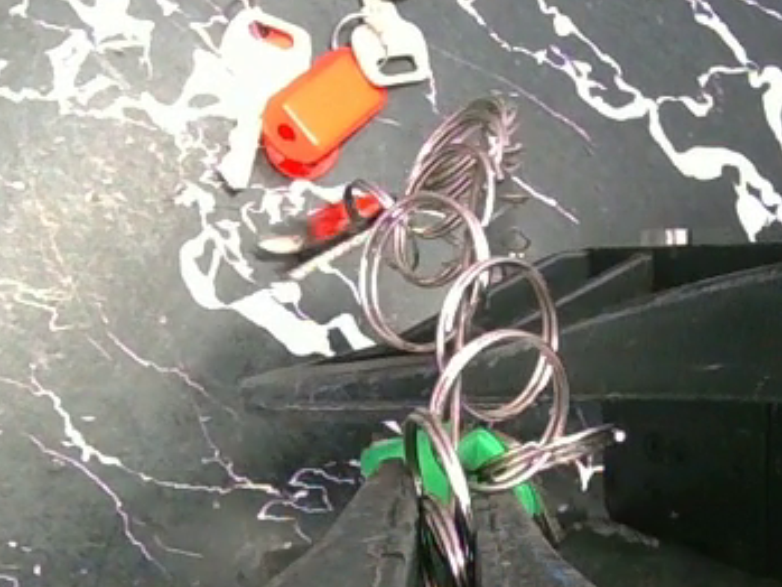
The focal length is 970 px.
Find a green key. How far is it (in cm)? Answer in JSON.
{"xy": [480, 449], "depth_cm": 14.1}
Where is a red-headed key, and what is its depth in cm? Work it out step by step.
Position in the image: (321, 108)
Opposite edges: (291, 84), (341, 143)
Size in pixels = sqrt((341 - 291)**2 + (143 - 84)**2) = 77 px
Physical size ~ 2.2 cm
Distance = focal length * physical size / size in pixels = 970 * 2.2 / 77 = 27.7 cm
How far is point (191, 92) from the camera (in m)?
0.276
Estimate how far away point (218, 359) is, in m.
0.274
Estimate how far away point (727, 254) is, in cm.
17.1
